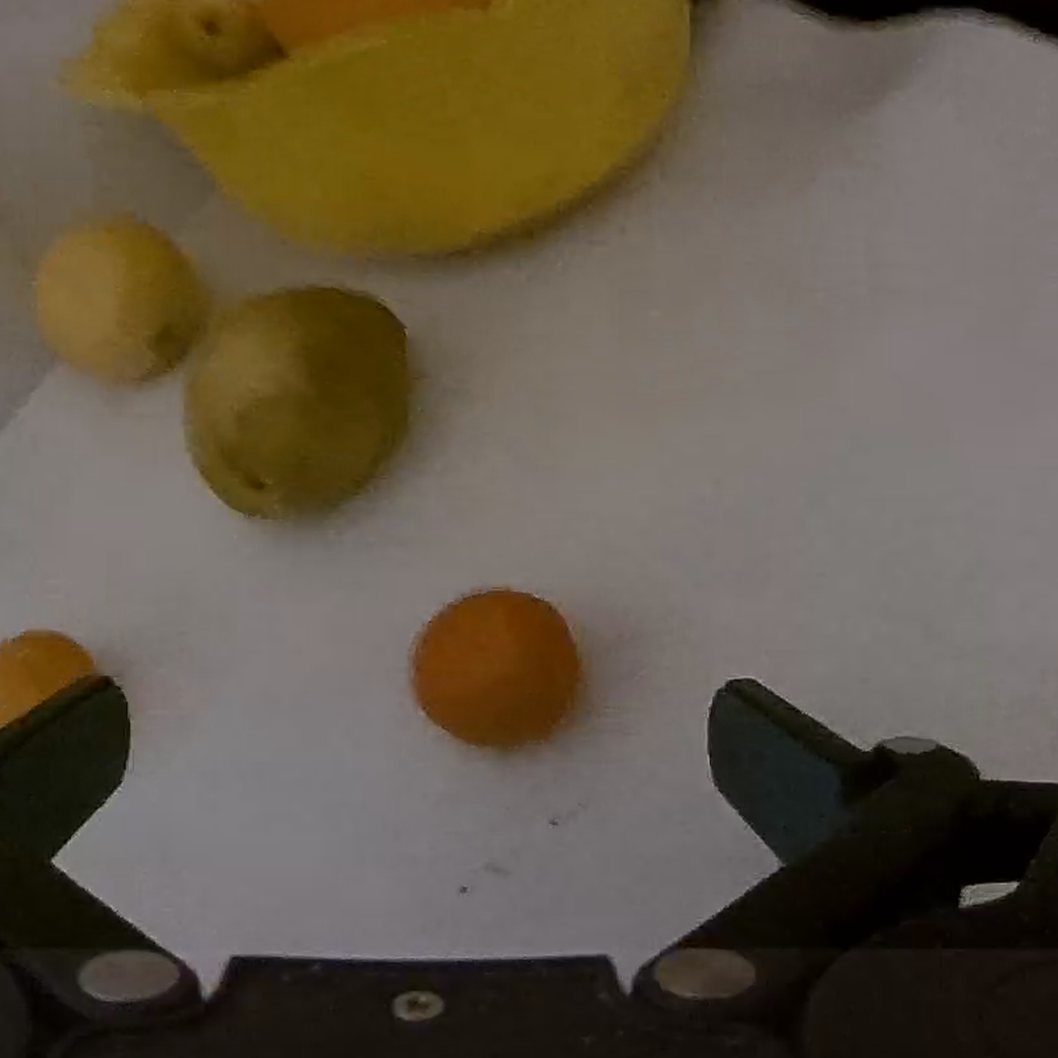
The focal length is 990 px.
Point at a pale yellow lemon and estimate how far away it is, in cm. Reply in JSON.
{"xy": [116, 296], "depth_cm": 30.3}
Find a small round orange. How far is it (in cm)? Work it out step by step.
Pixel: (496, 669)
Opposite edges: (414, 697), (577, 646)
Apparent span = √((577 − 414)² + (697 − 646)²) = 171 px
Real span ≈ 3.5 cm
Depth = focal length × real span ÷ apparent span = 990 × 3.5 ÷ 171 = 20.3 cm
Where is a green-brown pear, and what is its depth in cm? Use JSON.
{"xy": [297, 402], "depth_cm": 23.2}
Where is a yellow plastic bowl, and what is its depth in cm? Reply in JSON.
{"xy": [446, 142], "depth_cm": 25.1}
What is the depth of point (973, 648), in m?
0.174
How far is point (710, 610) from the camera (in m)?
0.204
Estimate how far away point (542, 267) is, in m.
0.292
